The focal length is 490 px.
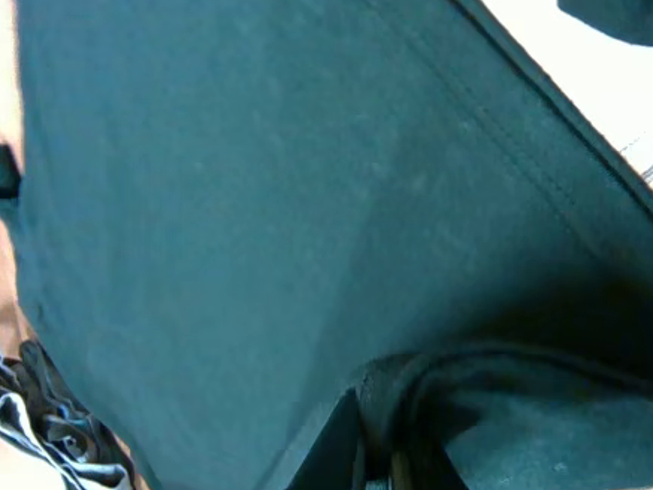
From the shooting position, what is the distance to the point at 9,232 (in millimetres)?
523

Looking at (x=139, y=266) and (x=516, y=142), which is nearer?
(x=516, y=142)

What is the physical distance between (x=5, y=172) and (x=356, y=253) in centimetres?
39.3

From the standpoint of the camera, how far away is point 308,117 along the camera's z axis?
0.17 m

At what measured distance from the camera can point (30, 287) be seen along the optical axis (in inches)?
22.06

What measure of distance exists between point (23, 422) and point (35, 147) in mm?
427

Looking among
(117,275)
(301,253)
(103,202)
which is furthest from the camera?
(117,275)

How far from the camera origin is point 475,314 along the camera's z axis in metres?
0.15

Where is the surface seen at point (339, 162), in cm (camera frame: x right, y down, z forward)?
(0.5, -2.9, 16.9)

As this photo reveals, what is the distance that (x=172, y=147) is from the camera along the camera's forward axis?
0.25 meters

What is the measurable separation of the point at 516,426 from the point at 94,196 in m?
0.30

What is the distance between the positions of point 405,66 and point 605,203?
0.07 m

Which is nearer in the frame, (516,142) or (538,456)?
(516,142)

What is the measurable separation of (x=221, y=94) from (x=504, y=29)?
0.405 ft

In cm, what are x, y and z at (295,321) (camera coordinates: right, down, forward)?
(-1.4, 3.6, 23.2)

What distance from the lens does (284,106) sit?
7.00 inches

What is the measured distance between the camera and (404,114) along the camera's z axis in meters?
0.14

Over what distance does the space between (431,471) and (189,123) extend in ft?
0.66

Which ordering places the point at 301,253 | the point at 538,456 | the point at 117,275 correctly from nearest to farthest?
the point at 538,456
the point at 301,253
the point at 117,275

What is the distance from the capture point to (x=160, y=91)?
0.23 meters

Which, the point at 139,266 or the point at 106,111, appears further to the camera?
the point at 139,266

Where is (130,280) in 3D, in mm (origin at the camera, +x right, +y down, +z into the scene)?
(-138, 25, 361)

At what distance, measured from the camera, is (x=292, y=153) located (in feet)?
0.61
